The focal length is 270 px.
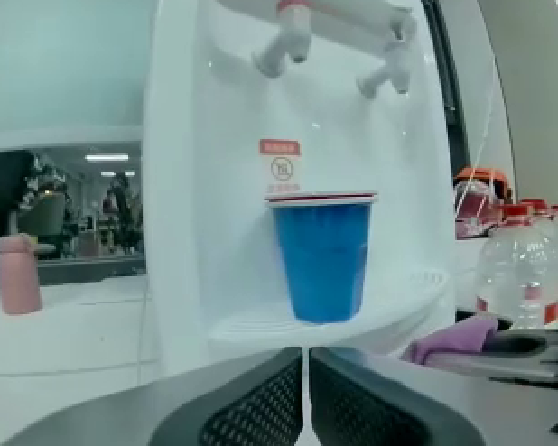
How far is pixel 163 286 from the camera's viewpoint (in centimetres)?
14.3

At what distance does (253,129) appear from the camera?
0.198 meters

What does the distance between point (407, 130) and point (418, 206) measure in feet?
0.276

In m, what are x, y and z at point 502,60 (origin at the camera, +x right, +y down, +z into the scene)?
(1.140, -0.844, 1.018)

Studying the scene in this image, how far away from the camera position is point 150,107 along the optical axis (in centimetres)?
14.0

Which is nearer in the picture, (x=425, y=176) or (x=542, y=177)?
(x=425, y=176)

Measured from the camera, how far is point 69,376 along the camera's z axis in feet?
1.194

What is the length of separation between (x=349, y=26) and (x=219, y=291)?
28.4 centimetres

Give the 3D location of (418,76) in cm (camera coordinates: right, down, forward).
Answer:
(15.3, -16.4, 25.9)

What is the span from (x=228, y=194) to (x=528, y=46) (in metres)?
1.662

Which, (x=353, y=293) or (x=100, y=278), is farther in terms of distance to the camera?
(x=100, y=278)

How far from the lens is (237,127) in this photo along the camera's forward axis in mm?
193

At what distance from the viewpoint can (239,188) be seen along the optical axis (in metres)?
0.192

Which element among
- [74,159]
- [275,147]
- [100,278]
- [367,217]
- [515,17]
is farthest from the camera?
[515,17]

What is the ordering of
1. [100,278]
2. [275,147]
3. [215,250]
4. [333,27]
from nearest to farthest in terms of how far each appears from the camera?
[215,250] → [275,147] → [333,27] → [100,278]

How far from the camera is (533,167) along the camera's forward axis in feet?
3.205

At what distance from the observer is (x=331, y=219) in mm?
149

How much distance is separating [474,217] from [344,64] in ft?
3.627

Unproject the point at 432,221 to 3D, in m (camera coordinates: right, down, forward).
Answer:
(0.162, -0.002, 0.263)

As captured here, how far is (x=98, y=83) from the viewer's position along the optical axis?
0.680 meters

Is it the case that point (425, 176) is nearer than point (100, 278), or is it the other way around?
point (425, 176)

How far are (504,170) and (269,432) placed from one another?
5.093 ft

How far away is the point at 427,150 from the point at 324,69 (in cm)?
13.7
